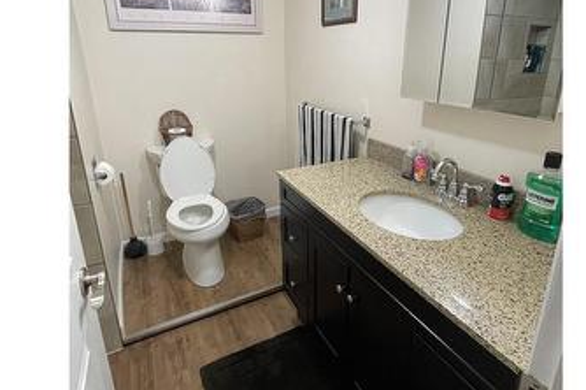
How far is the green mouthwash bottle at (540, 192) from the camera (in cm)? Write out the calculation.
Edges: (553, 150), (535, 239)
Actual size ~ 27.8 cm
Size in pixels = sqrt((553 - 535)**2 + (239 - 150)**2) = 91 px
Focal length ~ 340 px
Depth = focal length * actual size / size in pixels = 340 * 27.8 / 91 = 103.9 cm
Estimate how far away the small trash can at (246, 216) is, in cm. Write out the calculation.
Edges: (246, 196), (246, 241)
Actual size ~ 33.7 cm
Size in pixels = 241 - 196 = 45 px
Depth = focal length * actual size / size in pixels = 340 * 33.7 / 45 = 254.6 cm
